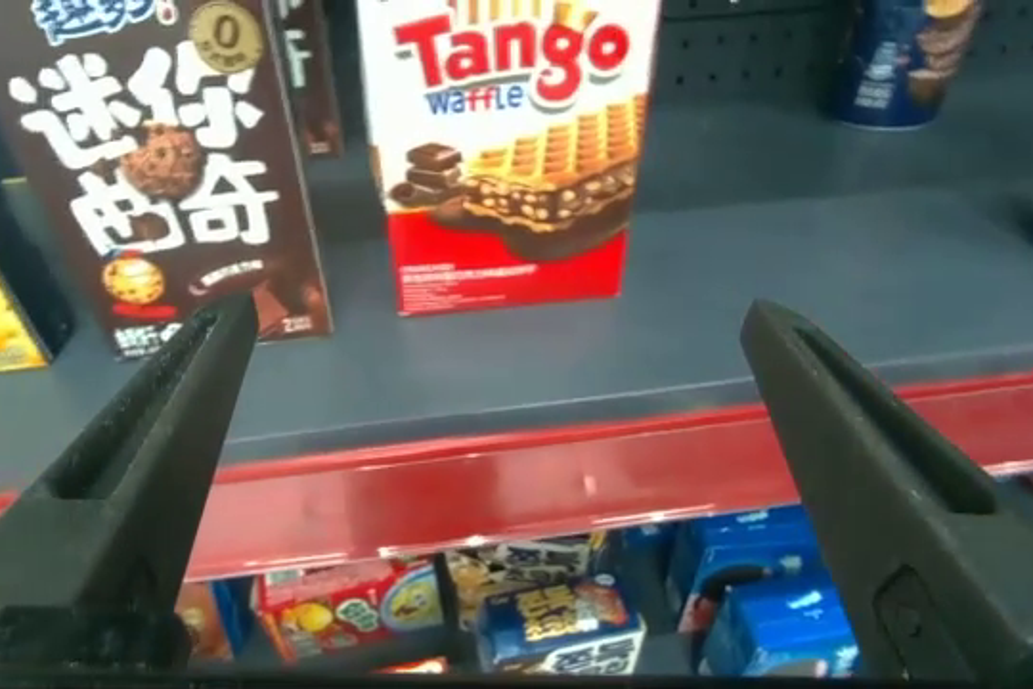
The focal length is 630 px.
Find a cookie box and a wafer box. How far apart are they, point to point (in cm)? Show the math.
Cookie box: pixel (153, 163), depth: about 20.8 cm
Wafer box: pixel (507, 144), depth: about 22.9 cm
Offset across the image: about 12.0 cm
Depth offset = 22.9 - 20.8 = 2.1 cm
Straight-line distance = sqrt(offset across the image^2 + depth offset^2) = sqrt(12.0^2 + 2.1^2) = 12.2 cm
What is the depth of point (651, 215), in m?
0.335
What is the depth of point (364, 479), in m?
0.219
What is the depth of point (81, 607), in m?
0.066
